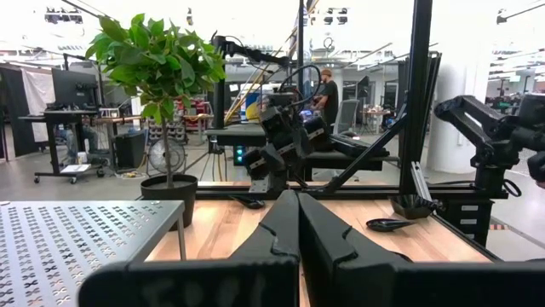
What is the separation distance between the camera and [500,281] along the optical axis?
0.037 metres

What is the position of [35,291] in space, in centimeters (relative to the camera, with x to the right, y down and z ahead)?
(-16.0, 9.0, 18.2)

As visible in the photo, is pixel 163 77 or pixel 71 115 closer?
pixel 163 77

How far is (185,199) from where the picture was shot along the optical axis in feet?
2.017

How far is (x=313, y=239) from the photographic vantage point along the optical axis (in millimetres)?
76

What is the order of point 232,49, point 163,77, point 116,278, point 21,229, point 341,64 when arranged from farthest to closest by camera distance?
point 341,64, point 232,49, point 163,77, point 21,229, point 116,278

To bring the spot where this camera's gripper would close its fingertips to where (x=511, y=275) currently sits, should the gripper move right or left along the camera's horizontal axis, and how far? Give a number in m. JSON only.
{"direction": "right", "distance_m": 0.022}

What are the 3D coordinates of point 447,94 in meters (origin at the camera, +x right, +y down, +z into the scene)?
(2.363, -0.845, 3.744)

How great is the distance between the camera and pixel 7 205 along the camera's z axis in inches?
13.26

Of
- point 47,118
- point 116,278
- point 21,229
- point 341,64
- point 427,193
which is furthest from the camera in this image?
point 341,64

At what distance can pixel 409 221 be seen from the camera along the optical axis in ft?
2.045

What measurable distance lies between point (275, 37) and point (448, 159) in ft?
10.088

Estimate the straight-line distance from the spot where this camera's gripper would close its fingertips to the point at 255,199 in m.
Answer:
0.670

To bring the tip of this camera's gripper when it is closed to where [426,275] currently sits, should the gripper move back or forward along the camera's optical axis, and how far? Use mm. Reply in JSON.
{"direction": "back", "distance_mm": 73}

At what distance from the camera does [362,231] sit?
599mm

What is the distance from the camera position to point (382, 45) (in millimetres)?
4514

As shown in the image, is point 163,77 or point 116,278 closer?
point 116,278

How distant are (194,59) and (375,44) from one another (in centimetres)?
468.0

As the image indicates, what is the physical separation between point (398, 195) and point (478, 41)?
3.840 meters

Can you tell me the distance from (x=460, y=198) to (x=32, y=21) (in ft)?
19.588

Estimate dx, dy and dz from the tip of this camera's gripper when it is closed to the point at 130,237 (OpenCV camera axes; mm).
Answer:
(-145, 57, 147)

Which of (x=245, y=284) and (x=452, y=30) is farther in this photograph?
(x=452, y=30)

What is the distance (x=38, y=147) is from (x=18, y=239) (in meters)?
5.265

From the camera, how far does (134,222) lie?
288 mm

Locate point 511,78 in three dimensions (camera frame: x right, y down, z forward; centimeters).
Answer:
(375.0, -123.5, 432.5)

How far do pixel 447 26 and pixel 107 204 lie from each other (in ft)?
14.782

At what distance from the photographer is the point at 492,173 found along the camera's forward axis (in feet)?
2.751
